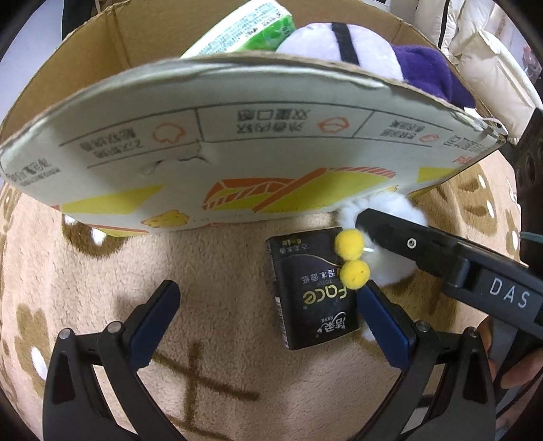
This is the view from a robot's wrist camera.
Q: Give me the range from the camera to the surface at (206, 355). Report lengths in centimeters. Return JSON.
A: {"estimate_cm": 9.8}
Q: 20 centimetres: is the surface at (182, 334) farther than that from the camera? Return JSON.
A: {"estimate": false}
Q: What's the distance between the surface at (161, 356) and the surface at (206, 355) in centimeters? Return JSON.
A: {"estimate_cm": 2.9}
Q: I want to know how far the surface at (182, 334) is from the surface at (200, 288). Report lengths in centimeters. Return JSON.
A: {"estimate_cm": 3.1}
